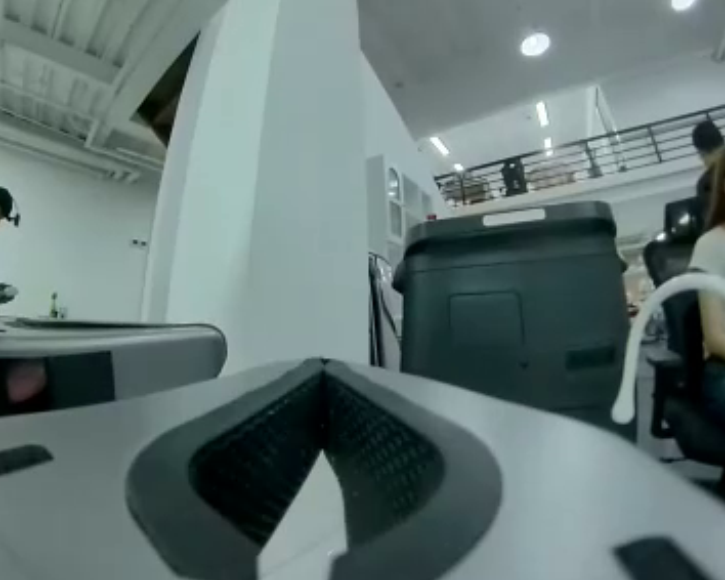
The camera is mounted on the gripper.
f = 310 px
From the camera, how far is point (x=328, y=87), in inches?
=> Point (x=328, y=87) sits about 18.4 in away.
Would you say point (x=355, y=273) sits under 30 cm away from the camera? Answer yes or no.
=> No.
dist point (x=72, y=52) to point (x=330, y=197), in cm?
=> Best guess: 261.2 cm.
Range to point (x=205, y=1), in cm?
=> Estimated at 103.6 cm.
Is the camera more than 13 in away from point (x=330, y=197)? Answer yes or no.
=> Yes.
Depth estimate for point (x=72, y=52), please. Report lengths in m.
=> Approximately 1.203 m.
